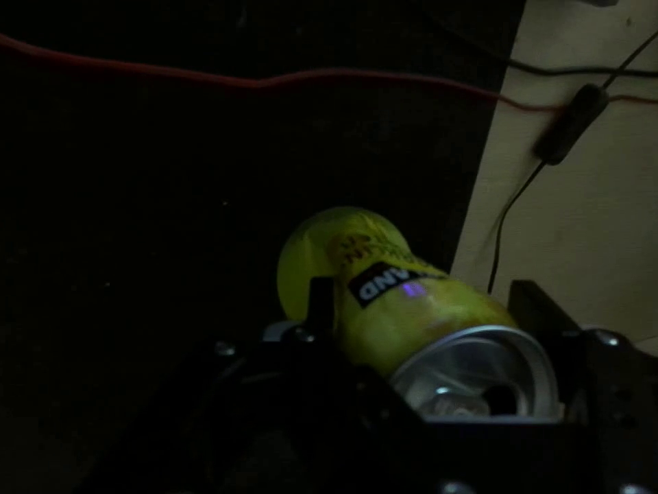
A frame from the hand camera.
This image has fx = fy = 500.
Estimate the real-world distance between the surface at (105, 67) and the surface at (630, 436).
=> 24.4 centimeters
depth of the surface at (447, 315)
=> 13.8 centimeters
I want the one farther from the camera, the surface at (105, 67) or the surface at (534, 366).
=> the surface at (105, 67)
Is the surface at (3, 416) more than 15 centimeters from where the picture was taken?
=> yes
In this picture, how far from the camera is the surface at (269, 374)?
=> 11.5 centimeters
Could you work out the distance between the surface at (3, 416) and the surface at (447, 315)?
=> 28.3 centimeters
How far is the surface at (269, 374) away from the surface at (534, 366)?
=> 7.5 centimeters
